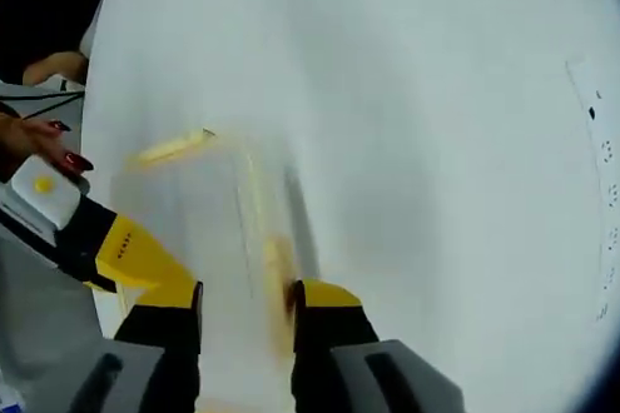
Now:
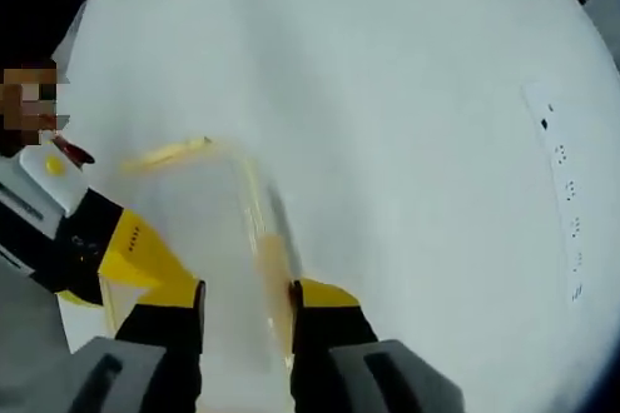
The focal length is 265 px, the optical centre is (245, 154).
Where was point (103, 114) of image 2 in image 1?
[124, 102]
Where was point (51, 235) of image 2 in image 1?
[53, 244]
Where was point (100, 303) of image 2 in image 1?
[116, 293]
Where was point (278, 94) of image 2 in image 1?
[297, 77]
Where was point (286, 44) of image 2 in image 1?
[306, 20]
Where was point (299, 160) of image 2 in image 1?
[319, 152]
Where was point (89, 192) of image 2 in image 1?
[83, 201]
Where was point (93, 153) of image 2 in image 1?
[116, 142]
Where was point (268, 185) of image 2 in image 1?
[285, 179]
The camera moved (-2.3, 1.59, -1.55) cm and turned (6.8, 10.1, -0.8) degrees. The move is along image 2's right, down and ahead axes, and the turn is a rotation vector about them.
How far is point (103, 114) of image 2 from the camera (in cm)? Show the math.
Same point in image 1: (124, 102)
Lens distortion: too large to triangulate
Estimated depth: about 27.1 cm
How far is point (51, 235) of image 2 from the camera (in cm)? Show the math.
Same point in image 1: (53, 244)
Lens distortion: too large to triangulate
Estimated depth: about 8.2 cm
